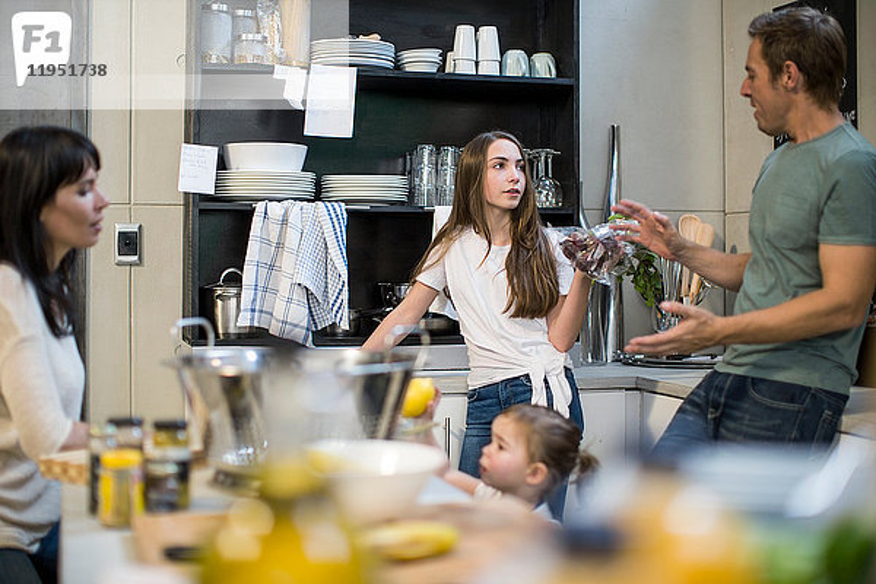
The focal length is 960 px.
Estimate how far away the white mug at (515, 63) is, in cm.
333.1
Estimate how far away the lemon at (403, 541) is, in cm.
87.8
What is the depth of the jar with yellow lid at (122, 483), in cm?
113.8
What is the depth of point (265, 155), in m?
3.094
